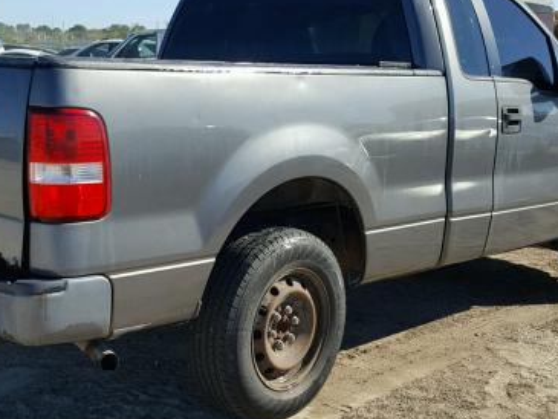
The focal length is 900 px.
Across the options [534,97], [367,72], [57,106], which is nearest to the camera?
[57,106]

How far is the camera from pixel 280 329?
393cm

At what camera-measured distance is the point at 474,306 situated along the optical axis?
19.5 feet

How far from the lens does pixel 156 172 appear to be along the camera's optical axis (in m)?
3.18

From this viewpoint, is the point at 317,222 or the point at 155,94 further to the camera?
the point at 317,222

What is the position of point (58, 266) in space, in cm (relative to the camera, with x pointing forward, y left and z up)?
(297, 73, -19)

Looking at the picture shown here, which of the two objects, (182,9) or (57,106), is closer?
(57,106)

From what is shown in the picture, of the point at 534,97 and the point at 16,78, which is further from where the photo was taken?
the point at 534,97

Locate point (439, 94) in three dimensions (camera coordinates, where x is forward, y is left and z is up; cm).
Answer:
(446, -78, 56)

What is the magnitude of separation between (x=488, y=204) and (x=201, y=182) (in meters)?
2.05

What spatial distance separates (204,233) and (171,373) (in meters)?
1.28

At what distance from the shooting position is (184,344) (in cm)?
487

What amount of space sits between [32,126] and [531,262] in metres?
5.21

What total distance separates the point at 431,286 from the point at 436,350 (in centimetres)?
141

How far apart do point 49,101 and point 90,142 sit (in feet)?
0.63

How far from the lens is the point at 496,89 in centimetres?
487

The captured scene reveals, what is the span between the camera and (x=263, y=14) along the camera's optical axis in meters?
5.09

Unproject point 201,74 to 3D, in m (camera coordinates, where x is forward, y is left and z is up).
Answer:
(3.33, 0.29, 0.50)

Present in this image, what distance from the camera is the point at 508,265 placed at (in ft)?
23.4

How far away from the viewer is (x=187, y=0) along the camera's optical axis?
5.50 metres

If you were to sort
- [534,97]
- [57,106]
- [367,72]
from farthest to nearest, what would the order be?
1. [534,97]
2. [367,72]
3. [57,106]

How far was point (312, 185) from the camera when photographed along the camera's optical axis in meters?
3.97

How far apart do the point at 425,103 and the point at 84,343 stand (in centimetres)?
206
